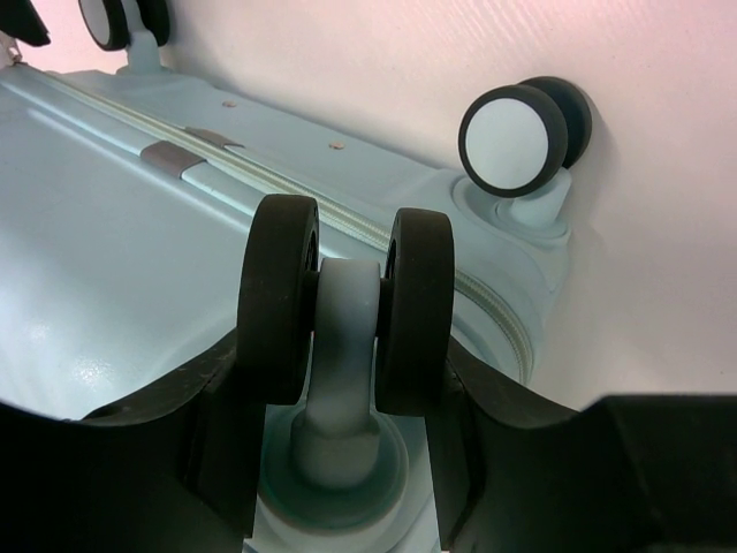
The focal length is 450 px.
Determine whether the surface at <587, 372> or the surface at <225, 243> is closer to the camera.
The surface at <225, 243>.
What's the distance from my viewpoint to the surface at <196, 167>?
0.259 meters.
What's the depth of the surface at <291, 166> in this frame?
0.282 meters.
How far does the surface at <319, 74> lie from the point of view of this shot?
0.296 meters.
